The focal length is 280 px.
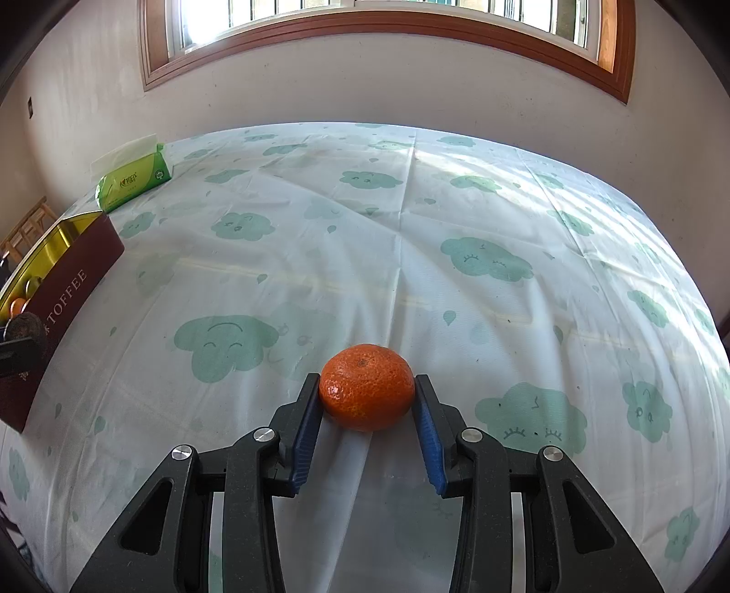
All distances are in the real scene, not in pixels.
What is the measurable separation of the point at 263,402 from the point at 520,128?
0.777m

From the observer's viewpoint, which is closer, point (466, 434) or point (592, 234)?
point (466, 434)

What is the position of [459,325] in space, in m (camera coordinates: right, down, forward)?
(0.051, 0.009, 0.150)

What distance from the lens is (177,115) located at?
641mm

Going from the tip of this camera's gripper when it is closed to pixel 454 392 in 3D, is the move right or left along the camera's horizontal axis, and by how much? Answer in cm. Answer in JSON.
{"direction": "right", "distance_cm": 4.1}

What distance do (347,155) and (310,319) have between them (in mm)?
264

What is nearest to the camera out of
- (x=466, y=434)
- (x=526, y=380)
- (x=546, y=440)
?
(x=466, y=434)

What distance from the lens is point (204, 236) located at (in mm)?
209

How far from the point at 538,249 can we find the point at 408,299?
0.135 metres

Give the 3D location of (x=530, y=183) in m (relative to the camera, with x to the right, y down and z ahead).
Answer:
(0.219, -0.168, 0.300)

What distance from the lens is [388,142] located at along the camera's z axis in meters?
0.362

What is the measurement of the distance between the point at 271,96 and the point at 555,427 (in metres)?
0.894

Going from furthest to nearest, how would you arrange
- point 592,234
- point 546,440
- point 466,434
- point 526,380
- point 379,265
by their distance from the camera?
point 592,234 > point 379,265 > point 526,380 > point 546,440 > point 466,434

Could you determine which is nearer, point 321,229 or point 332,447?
point 332,447

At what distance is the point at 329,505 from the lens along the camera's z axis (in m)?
0.093

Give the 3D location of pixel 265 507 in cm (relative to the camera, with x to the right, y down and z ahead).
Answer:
(-2.4, 4.7, 5.1)

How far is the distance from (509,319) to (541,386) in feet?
0.151

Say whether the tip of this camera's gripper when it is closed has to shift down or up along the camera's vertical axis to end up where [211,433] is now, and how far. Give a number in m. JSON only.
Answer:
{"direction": "down", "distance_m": 0.023}

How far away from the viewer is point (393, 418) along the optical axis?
101 mm

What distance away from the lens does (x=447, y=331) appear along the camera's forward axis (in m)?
0.148

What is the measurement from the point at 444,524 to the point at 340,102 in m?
0.810

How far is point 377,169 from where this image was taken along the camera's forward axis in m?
0.291

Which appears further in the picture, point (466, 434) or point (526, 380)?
point (526, 380)

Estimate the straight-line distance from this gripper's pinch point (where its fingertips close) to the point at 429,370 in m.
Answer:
0.031

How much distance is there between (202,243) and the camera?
204 mm

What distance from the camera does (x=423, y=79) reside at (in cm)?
50.2

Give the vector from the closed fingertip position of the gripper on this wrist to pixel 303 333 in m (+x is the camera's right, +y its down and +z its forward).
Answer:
(-0.035, -0.023, 0.019)
